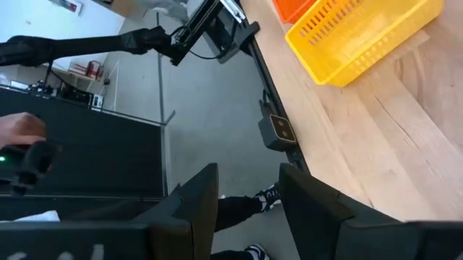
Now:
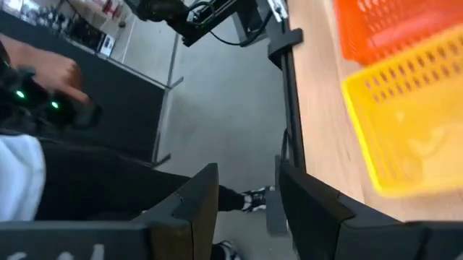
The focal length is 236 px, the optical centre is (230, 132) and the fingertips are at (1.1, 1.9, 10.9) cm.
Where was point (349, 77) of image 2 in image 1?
[289, 32]
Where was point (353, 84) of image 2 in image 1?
[292, 36]
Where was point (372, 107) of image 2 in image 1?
[311, 49]
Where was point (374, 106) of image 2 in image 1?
[312, 48]
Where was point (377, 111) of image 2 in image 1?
[315, 51]
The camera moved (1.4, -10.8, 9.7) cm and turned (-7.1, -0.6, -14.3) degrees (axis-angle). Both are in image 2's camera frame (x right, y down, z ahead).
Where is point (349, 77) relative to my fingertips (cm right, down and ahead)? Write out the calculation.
Same point in image 1: (289, 32)
Lens distortion: small
With the camera's turn undone = (289, 32) rotated by (7.1, 0.6, 14.3) degrees = (323, 15)
Shift in y = 15 − 77 = -62 px
Pixels from centre = 15 − 132 = -117 px
Depth = (focal length × move down − pixels from centre × move ahead) ÷ shift = (236 × (-10.8) − (-117) × 9.7) ÷ (-62) = (-2548.8 − (-1134.9)) ÷ (-62) = -1413.9 ÷ (-62) = 22.8 cm
Right of the camera ≈ 11.6 cm
Down from the camera ≈ -5.4 cm
Offset = (right, down, depth) − fingertips = (11.6, -5.4, 22.8) − (1.1, 1.9, 10.9) = (10.5, -7.3, 11.9) cm
Between the fingers? no
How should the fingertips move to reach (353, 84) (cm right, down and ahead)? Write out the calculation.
Same point in image 1: (292, 36)
Lens distortion: small
With the camera's turn undone = (292, 36) rotated by (7.1, 0.6, 14.3) degrees = (325, 20)
Shift in y = 20 − 84 = -64 px
Pixels from centre = 20 − 132 = -112 px
Depth = (focal length × move down − pixels from centre × move ahead) ÷ shift = (236 × (-10.8) − (-112) × 9.7) ÷ (-64) = (-2548.8 − (-1086.4)) ÷ (-64) = -1462.4 ÷ (-64) = 22.9 cm
Right of the camera = (x − centre x) × depth ÷ focal length = (353 − 230) × 22.9 ÷ 236 = 11.9 cm
Down from the camera = (y − centre y) × depth ÷ focal length = (84 − 132) × 22.9 ÷ 236 = -4.7 cm
Offset = (right, down, depth) − fingertips = (11.9, -4.7, 22.9) − (1.1, 1.9, 10.9) = (10.8, -6.6, 12.0) cm
Between the fingers? no
